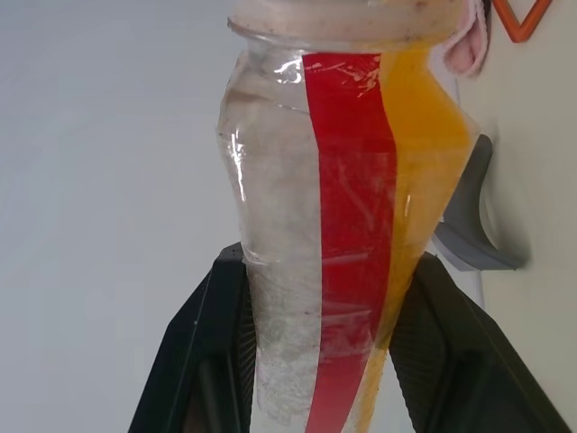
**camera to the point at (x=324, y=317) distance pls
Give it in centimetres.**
7.3 cm

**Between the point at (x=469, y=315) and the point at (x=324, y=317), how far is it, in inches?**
1.1 in

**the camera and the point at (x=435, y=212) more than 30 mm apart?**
yes

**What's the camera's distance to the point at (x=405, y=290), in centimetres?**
7.2 cm

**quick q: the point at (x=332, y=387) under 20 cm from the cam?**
yes

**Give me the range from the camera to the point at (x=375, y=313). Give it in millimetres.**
73 mm

